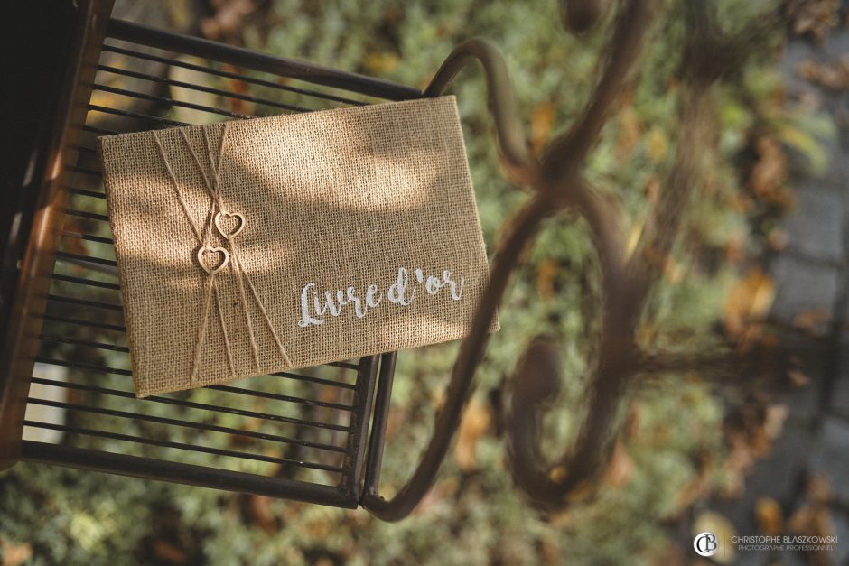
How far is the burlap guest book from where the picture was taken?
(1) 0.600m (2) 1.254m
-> 1
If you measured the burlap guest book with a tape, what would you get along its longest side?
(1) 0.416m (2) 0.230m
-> 2
